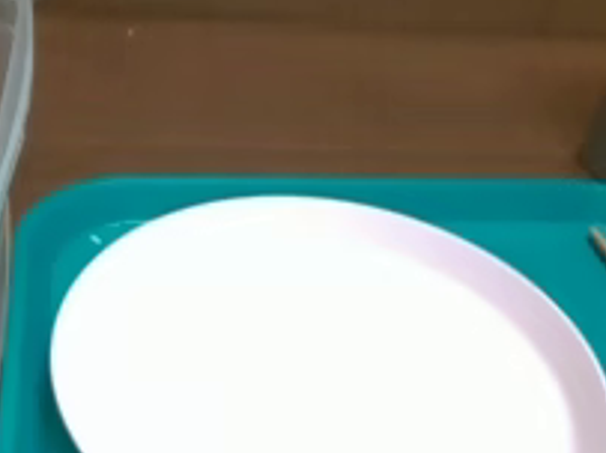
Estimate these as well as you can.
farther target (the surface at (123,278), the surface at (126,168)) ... surface at (126,168)
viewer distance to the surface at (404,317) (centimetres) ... 37.7
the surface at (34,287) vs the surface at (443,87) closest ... surface at (34,287)
